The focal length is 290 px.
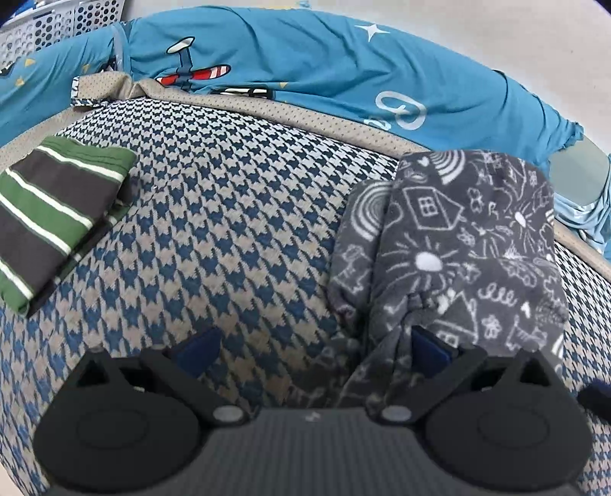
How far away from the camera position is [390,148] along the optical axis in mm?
350

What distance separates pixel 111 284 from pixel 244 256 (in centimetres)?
10.8

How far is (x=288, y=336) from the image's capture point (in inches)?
7.24

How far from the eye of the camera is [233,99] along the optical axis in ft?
1.216

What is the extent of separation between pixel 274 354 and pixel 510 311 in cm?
15.6

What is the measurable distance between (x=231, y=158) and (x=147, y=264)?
15.9cm

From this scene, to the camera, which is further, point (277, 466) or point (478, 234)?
point (478, 234)

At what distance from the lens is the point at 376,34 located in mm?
301

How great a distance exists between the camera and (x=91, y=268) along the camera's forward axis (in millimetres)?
183

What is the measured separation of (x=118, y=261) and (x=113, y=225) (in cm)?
5.2

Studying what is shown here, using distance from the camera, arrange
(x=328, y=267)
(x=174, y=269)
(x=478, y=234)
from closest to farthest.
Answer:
(x=478, y=234) → (x=174, y=269) → (x=328, y=267)

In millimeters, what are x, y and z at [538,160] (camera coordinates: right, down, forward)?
(329, -150, 297)

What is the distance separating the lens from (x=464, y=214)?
0.184 m

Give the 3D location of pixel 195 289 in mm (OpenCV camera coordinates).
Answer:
(-84, 19, 192)

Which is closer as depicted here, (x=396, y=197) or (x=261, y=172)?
(x=396, y=197)

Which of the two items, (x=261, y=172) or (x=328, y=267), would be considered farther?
(x=261, y=172)

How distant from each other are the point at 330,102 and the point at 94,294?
37.1cm

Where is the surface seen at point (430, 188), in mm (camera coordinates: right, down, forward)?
(87, -55, 191)

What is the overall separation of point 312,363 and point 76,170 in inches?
10.87

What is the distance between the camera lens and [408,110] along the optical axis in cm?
33.7

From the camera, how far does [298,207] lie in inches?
10.28

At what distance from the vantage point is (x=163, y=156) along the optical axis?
0.286m

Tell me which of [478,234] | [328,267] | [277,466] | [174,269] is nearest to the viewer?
[277,466]
